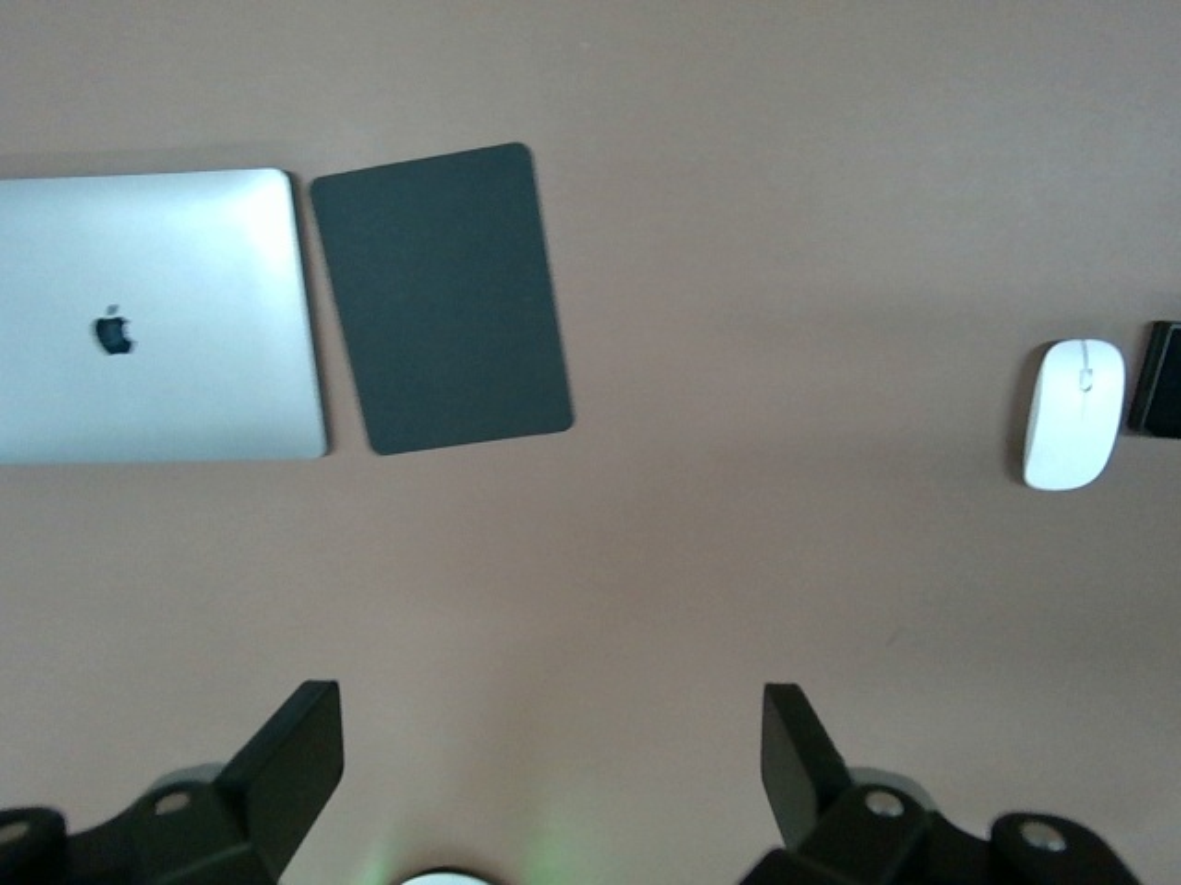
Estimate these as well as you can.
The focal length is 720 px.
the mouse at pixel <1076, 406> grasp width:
0.064 m
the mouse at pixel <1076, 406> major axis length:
0.111 m
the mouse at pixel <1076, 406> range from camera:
0.505 m
